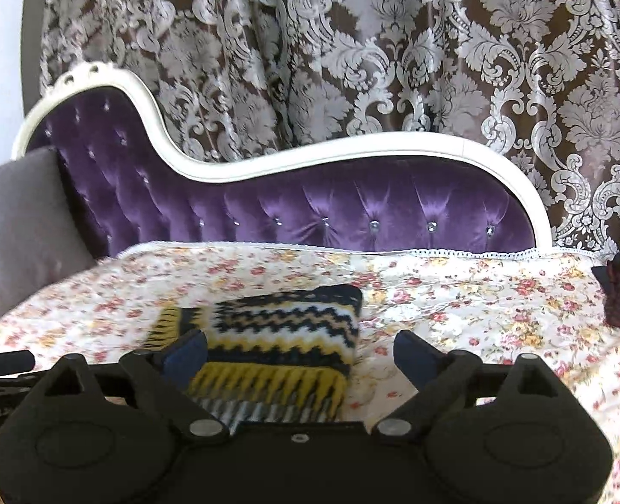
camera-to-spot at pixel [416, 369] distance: 10.5cm
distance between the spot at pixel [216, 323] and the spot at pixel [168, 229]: 46.7cm
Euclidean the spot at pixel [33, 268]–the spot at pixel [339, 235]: 63.1cm
